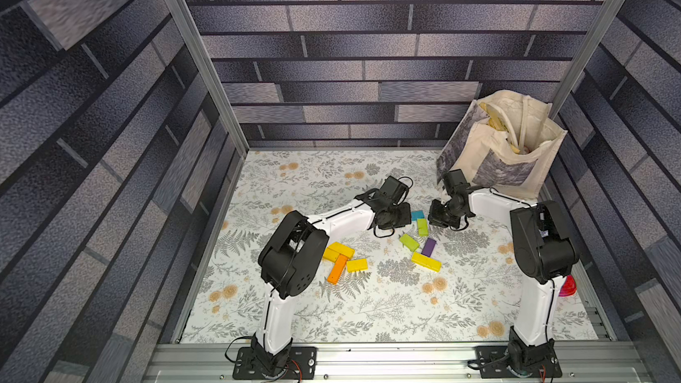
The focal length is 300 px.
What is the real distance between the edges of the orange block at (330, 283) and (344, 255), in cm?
9.0
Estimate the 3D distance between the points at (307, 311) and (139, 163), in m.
0.564
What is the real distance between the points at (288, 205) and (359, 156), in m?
0.338
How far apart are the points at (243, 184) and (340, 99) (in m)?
0.486
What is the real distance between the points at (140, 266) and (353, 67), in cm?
81.2
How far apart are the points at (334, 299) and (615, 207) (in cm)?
83.0
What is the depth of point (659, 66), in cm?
70.5
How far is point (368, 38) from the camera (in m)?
0.929
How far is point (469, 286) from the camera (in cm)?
88.6
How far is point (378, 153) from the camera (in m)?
1.225
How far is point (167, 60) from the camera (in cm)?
81.7
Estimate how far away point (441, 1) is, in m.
0.849
